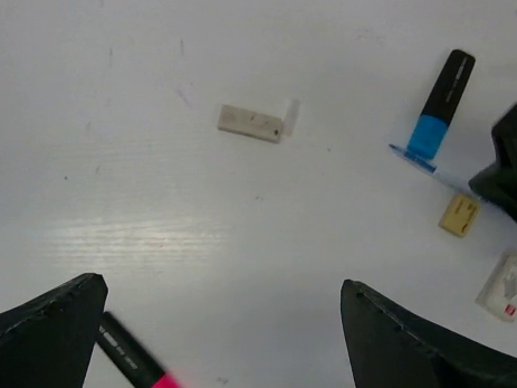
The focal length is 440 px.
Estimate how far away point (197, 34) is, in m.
0.395
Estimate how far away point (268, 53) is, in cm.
39.7
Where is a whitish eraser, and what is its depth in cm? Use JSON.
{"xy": [253, 122], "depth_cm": 38.1}
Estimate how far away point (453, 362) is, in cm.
7.6
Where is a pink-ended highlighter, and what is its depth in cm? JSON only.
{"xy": [140, 366], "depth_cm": 35.9}
